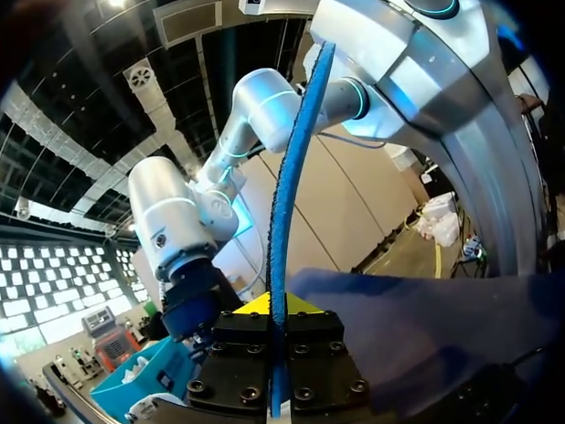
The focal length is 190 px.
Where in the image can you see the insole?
[282, 225]

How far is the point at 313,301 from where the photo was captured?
1.820 ft

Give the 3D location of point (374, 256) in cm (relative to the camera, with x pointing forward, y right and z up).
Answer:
(229.0, 120.9, -57.2)

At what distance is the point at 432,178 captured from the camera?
5.799 feet

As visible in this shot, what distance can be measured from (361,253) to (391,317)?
86.25 inches

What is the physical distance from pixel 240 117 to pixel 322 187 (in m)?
2.017

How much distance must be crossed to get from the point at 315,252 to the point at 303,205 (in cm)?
57.1

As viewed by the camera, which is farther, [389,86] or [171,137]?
[171,137]

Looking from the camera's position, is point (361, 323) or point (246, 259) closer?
point (361, 323)

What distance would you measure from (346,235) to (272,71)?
2184 millimetres

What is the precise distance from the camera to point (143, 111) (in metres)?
2.986

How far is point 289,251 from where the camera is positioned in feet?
7.084

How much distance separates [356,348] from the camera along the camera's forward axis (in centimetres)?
25.4

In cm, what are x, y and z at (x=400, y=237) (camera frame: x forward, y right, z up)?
(222.2, 158.3, -32.1)

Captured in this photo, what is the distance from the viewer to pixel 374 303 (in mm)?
344

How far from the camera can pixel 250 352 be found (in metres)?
0.062

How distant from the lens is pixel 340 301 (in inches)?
17.77

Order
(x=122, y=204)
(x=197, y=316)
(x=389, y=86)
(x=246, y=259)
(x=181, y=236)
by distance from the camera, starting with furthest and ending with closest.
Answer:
(x=122, y=204) > (x=246, y=259) > (x=389, y=86) > (x=181, y=236) > (x=197, y=316)
